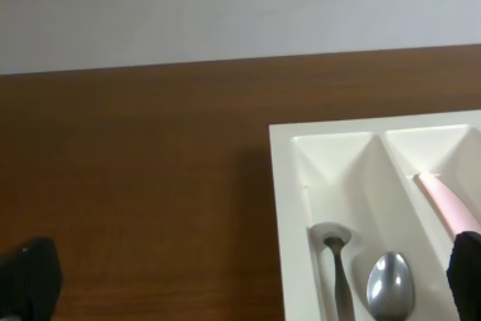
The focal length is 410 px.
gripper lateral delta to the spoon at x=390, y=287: Right: 82 millimeters
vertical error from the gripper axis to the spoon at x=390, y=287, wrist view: Down: 138 millimeters
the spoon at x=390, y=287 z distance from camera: 254 millimeters
